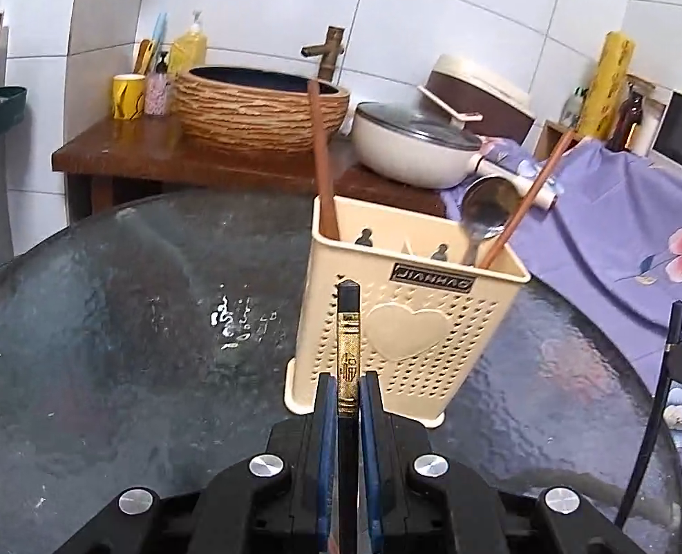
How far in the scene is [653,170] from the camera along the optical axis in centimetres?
82.8

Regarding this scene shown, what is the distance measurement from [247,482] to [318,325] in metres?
0.20

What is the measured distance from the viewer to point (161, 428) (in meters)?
0.28

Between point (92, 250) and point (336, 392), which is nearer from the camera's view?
point (336, 392)

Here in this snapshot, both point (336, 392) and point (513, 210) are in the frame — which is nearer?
point (336, 392)

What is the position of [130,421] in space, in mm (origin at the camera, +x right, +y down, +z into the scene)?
(-156, 107, 274)

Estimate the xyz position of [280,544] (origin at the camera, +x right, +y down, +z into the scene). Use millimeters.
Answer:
(-11, 49, 66)

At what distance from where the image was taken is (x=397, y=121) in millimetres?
795

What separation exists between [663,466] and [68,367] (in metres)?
0.59

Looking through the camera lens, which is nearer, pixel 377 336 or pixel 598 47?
pixel 377 336

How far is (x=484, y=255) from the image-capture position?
0.31 m

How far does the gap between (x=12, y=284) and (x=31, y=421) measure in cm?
18.9

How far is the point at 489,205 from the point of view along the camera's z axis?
283 mm

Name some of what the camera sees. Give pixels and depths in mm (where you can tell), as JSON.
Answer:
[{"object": "round glass table", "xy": [96, 363]}, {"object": "cream utensil holder", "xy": [407, 329], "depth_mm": 274}, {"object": "black chopstick", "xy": [348, 342], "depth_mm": 120}]

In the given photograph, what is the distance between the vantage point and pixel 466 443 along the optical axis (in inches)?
12.93

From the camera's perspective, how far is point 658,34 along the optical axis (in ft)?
2.90

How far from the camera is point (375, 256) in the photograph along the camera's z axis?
243mm

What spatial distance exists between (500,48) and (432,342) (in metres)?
1.17
